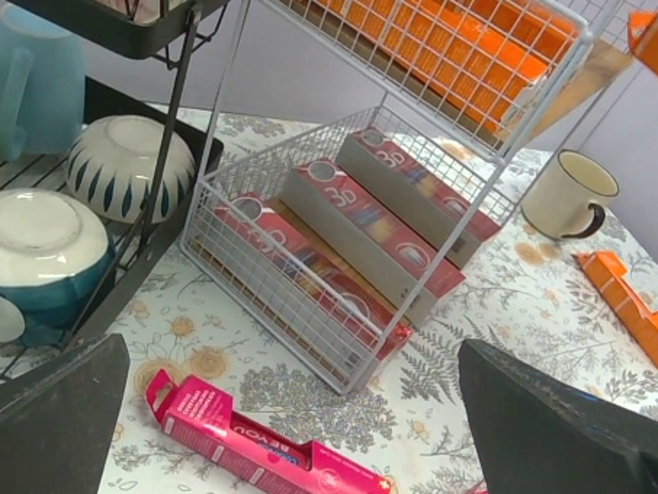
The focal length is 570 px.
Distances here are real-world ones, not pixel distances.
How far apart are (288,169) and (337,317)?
206mm

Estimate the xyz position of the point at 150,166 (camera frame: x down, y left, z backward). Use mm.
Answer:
(-66, 147, -463)

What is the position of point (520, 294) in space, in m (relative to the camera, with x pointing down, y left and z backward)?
(0.054, -0.217, -0.658)

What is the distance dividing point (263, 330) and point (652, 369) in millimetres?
460

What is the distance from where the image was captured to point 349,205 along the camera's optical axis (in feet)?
1.846

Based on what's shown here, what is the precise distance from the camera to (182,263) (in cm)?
50.0

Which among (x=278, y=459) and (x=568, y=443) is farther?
(x=278, y=459)

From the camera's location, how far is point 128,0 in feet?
0.977

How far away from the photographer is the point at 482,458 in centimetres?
13.2

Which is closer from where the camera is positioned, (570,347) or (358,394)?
(358,394)

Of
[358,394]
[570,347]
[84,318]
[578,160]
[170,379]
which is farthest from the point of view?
[578,160]

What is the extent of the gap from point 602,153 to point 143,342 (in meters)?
0.842

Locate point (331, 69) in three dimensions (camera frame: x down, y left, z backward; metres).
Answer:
(-0.220, -0.003, -0.721)

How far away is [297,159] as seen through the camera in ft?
2.047

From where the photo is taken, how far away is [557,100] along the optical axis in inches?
15.32

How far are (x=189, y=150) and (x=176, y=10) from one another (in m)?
0.212

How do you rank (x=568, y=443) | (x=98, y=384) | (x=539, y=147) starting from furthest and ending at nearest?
1. (x=539, y=147)
2. (x=98, y=384)
3. (x=568, y=443)

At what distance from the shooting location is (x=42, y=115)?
1.543ft

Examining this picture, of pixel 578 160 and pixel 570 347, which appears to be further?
pixel 578 160

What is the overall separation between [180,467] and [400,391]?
0.202 m

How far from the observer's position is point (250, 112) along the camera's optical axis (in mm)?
718

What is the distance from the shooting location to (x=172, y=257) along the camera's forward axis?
0.500 metres

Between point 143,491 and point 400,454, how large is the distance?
7.85 inches
